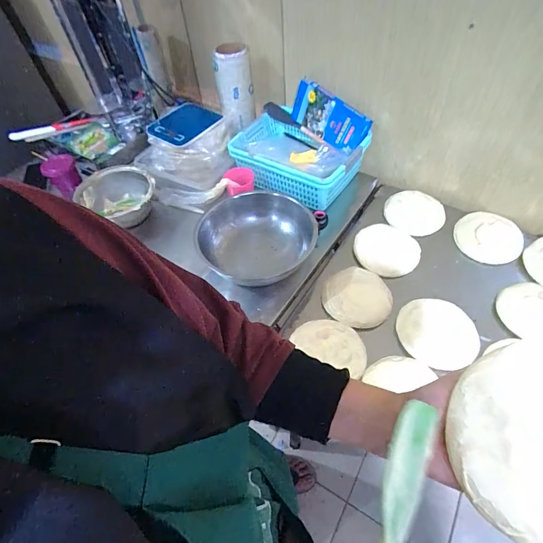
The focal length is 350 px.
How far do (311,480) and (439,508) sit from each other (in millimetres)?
381

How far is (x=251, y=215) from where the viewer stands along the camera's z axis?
2.728 ft

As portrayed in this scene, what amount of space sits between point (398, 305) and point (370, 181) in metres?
0.367

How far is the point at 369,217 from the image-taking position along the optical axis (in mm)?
880

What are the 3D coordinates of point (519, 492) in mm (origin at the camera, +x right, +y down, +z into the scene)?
(181, 162, 252)

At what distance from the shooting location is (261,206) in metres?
0.823

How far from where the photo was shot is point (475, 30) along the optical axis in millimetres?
628

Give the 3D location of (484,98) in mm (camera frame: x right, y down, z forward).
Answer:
(434, -353, 703)

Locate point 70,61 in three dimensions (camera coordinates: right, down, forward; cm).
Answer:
(-79.4, -83.1, 136.7)

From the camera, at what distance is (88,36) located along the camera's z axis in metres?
0.981

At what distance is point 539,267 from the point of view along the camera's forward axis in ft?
2.502

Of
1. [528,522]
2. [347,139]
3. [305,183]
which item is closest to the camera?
[528,522]

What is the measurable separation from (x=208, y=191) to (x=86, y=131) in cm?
46.3

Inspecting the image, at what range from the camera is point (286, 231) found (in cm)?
81.0

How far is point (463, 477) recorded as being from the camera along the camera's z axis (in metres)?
0.260

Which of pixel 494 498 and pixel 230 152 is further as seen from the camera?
pixel 230 152

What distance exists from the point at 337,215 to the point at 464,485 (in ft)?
2.210

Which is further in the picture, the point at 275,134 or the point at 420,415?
the point at 275,134

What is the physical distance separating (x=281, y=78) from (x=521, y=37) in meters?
0.618

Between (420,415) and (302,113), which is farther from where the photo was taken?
(302,113)

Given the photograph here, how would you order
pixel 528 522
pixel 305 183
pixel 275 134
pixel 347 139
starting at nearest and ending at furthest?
pixel 528 522
pixel 305 183
pixel 347 139
pixel 275 134

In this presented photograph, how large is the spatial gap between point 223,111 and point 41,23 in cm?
86.2

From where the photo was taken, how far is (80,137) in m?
1.006
